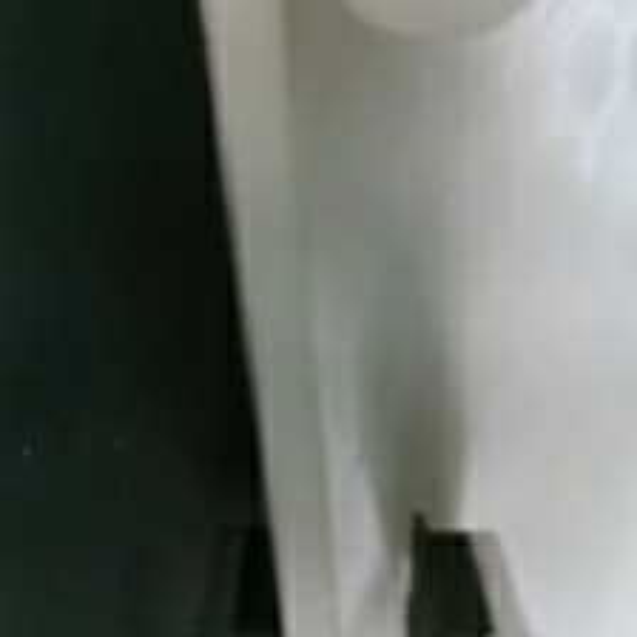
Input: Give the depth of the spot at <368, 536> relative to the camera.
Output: 83 mm
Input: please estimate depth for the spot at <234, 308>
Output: 72 mm
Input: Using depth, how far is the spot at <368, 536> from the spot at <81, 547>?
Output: 58 mm
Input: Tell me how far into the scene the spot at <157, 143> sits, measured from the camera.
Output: 76 mm
